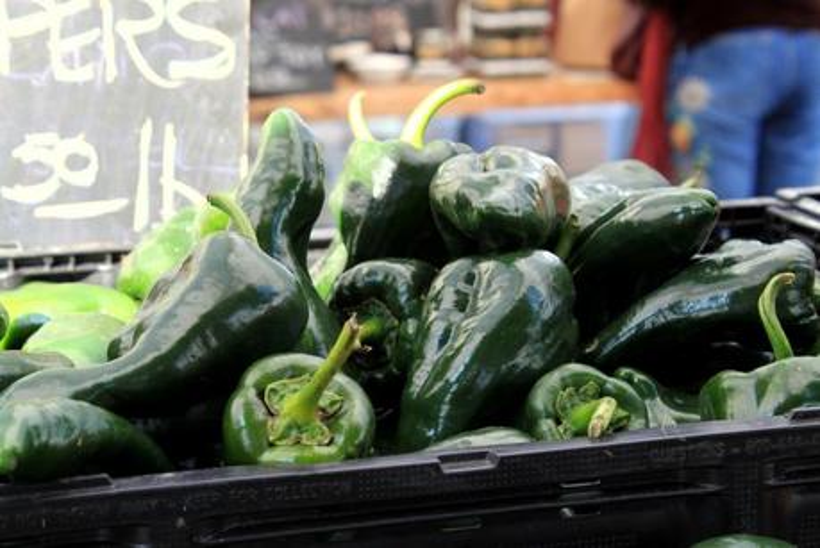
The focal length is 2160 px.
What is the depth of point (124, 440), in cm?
87.4
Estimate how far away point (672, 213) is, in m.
0.999
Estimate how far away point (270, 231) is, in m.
1.014
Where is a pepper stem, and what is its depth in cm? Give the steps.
Pixel: (322, 377)
Endpoints: (290, 422), (358, 323)
Size in pixels = √((358 - 290)² + (422 - 323)²) = 120 px
Actual size ≈ 4.7 cm
Distance from the camera = focal length × actual size / size in pixels = 2160 × 4.7 / 120 = 84.6 cm
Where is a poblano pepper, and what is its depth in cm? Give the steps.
Pixel: (290, 211)
Endpoints: (274, 111), (317, 354)
Size in pixels = √((317 - 274)² + (354 - 111)²) = 247 px
Actual size ≈ 11.7 cm
Distance from the camera = focal length × actual size / size in pixels = 2160 × 11.7 / 247 = 102.3 cm
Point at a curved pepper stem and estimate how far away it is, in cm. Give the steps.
Pixel: (772, 315)
Endpoints: (774, 275), (778, 359)
Size in pixels = √((778 - 774)² + (359 - 275)²) = 84 px
Actual size ≈ 3.7 cm
Distance from the camera = focal length × actual size / size in pixels = 2160 × 3.7 / 84 = 95.1 cm
